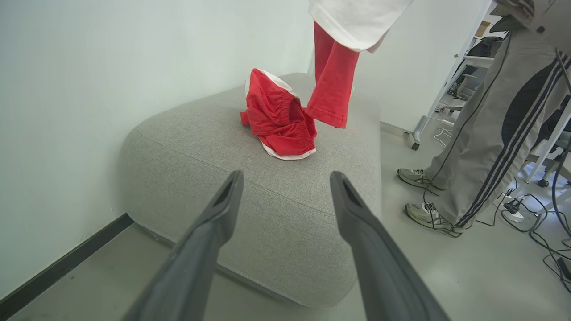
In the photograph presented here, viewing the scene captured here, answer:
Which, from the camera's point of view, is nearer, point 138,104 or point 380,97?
point 138,104

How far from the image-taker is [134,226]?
600 millimetres

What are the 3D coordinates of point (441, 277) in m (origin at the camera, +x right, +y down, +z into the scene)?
(0.528, 0.370, 0.715)

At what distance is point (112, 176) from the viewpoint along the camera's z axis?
49.9 cm

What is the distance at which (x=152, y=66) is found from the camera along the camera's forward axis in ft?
1.581

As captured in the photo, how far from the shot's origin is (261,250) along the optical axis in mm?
400

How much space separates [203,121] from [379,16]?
0.366 metres

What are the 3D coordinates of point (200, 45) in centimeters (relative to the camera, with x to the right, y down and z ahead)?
(-23.9, -34.4, 58.0)

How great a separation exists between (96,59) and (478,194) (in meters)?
1.132

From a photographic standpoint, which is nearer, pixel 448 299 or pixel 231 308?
pixel 231 308

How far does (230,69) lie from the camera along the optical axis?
2.435 ft

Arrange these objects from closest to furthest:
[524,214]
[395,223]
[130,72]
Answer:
[130,72], [395,223], [524,214]

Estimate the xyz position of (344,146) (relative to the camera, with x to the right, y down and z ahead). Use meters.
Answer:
(0.136, -0.055, 0.509)

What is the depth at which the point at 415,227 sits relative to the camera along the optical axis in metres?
0.901

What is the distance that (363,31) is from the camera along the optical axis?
251 mm

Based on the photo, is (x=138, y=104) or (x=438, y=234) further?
(x=438, y=234)

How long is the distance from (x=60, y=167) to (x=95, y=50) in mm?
228

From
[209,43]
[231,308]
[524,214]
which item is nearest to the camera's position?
[231,308]

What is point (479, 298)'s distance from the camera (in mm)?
677

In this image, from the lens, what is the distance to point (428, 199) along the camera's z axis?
1.086m

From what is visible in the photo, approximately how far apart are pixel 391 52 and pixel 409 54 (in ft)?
0.427

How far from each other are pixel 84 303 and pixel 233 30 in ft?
2.670

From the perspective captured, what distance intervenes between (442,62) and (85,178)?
207.1 cm
